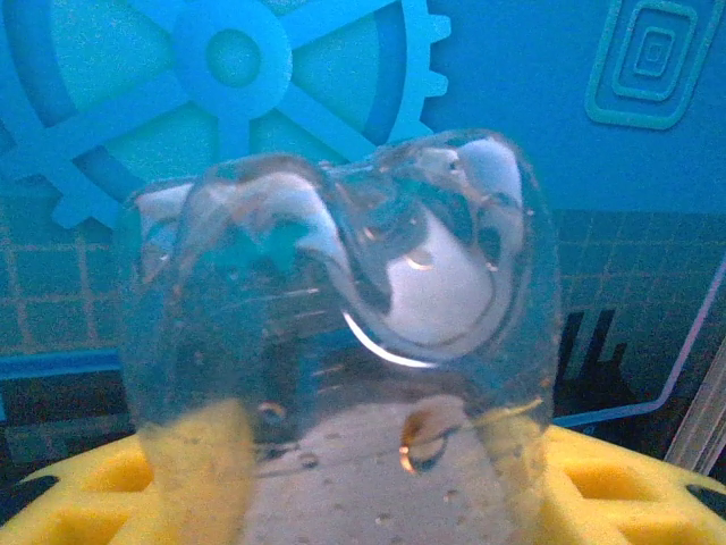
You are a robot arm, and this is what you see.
Need depth of the surface at (406, 48) from the camera. Give it in centimeters.
29.4 cm
camera to the surface at (371, 145) distance pls
Give it in centimeters.
31.2 cm
What's the range from the camera to the surface at (641, 349) (centimeters)?
50.4 cm
If you measured straight from the surface at (406, 48) to the surface at (371, 145) with a ruler, what would you get (centimeters)?
6.7 cm
camera to the surface at (104, 186) distance pls
Give it in centimeters.
26.7 cm
What's the distance between the surface at (104, 186) and the surface at (641, 349) (centimeters)?
55.2 cm
